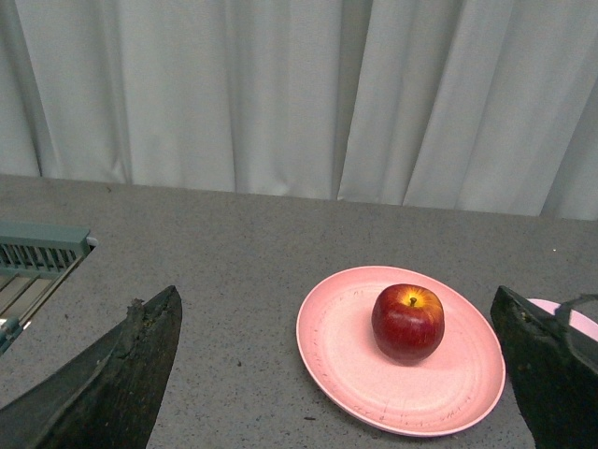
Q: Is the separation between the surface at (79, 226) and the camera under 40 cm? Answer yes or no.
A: No
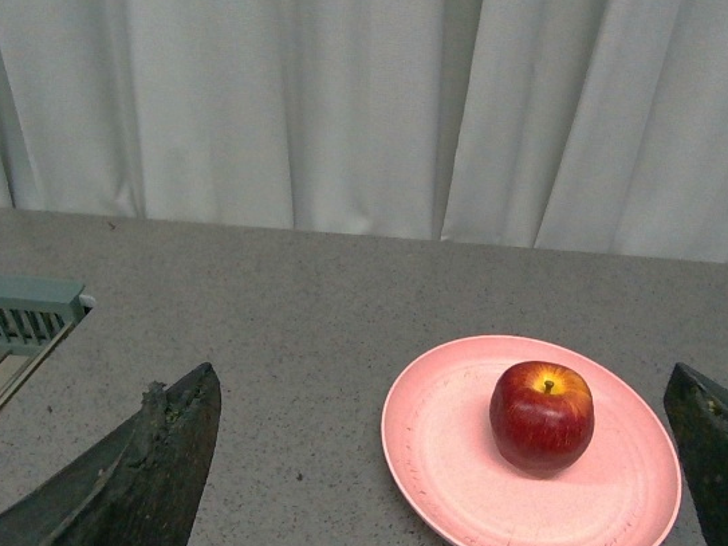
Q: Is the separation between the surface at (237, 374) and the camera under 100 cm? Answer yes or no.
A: Yes
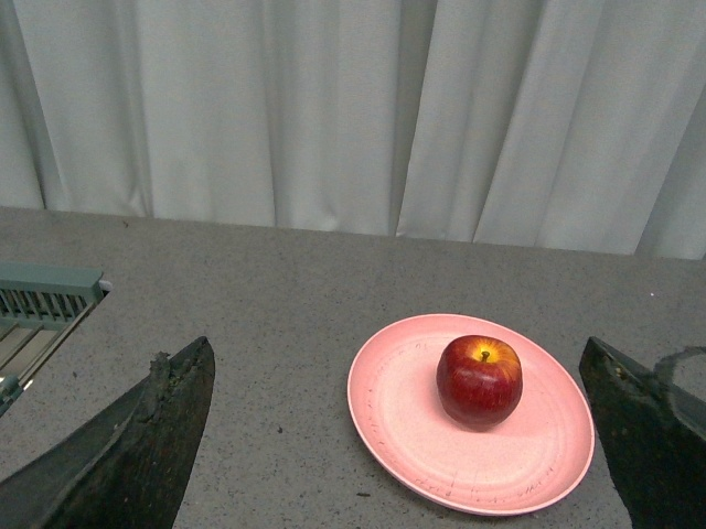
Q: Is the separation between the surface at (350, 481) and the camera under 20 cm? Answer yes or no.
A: No
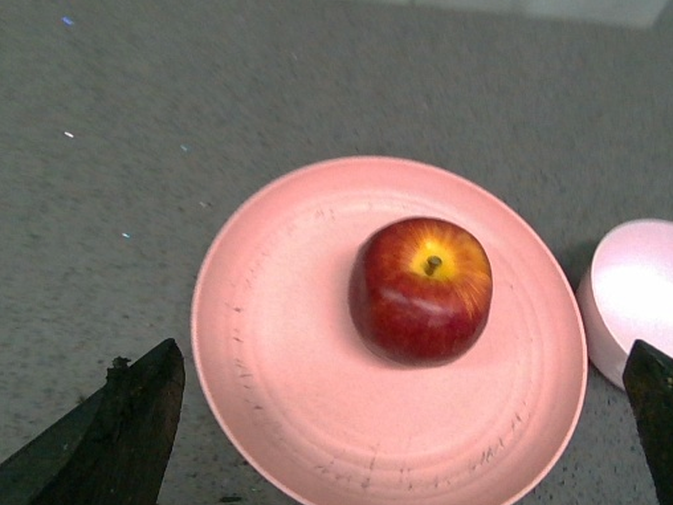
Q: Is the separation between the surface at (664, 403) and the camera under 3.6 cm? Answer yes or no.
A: No
